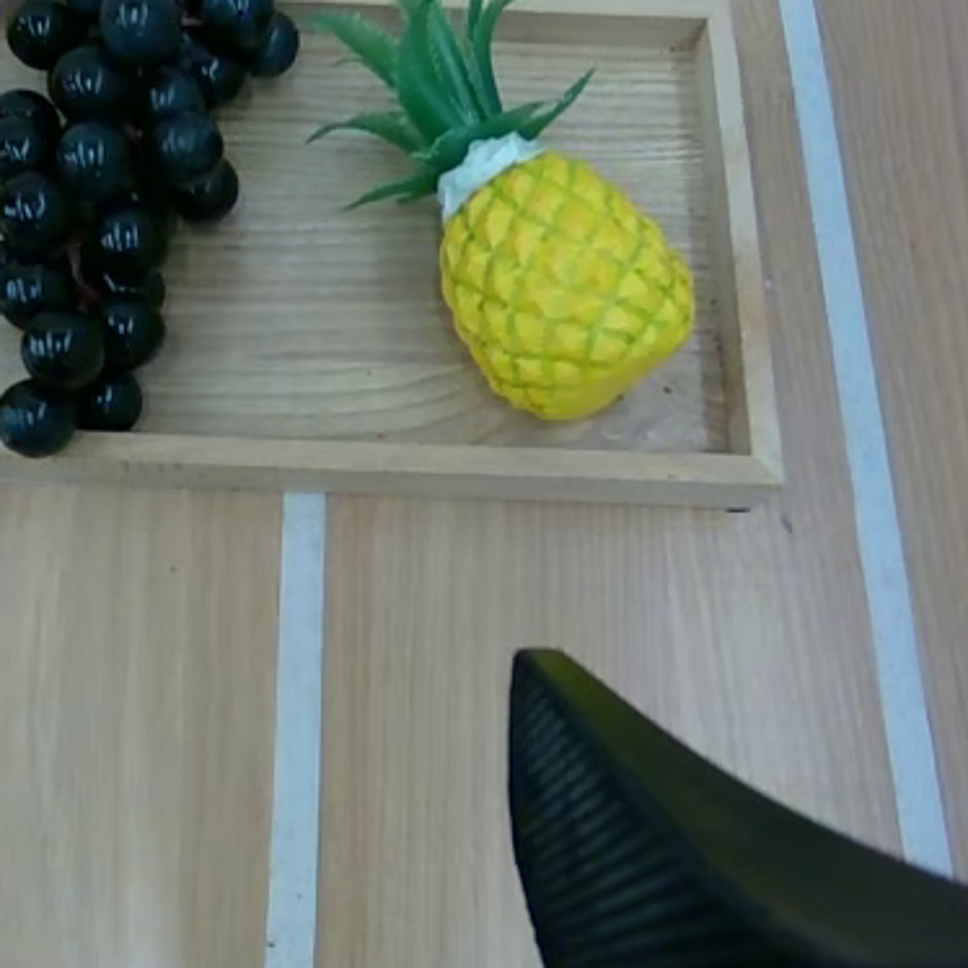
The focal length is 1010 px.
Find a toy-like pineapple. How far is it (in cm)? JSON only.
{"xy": [570, 291], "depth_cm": 24.1}
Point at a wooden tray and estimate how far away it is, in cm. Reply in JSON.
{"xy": [311, 371], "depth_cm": 29.4}
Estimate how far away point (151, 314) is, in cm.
26.7
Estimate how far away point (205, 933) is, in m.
0.25
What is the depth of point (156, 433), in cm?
27.1
